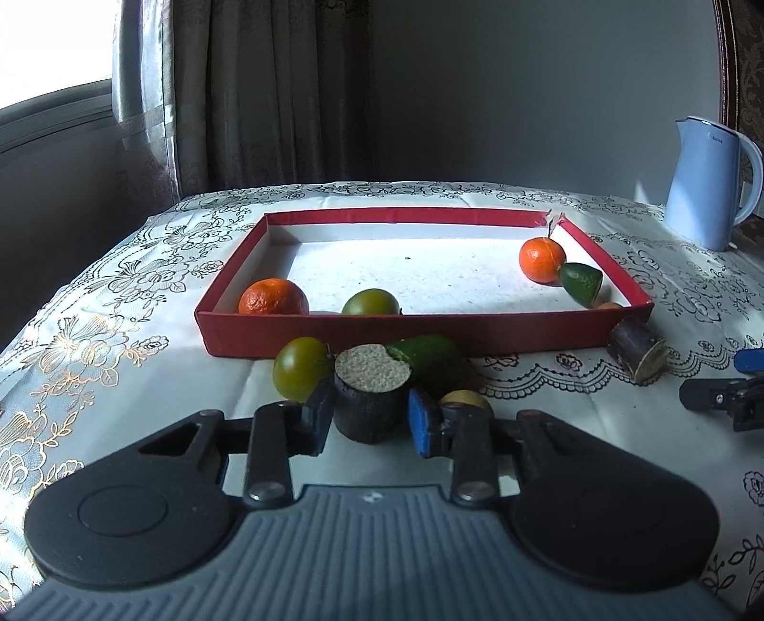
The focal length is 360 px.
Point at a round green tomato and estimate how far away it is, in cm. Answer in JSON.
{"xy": [372, 300], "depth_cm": 20.6}
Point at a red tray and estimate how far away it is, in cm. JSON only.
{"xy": [271, 249], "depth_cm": 34.4}
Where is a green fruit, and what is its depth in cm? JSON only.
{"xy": [303, 363], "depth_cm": 16.8}
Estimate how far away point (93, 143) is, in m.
0.511
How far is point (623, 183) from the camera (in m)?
0.952
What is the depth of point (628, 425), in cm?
15.2
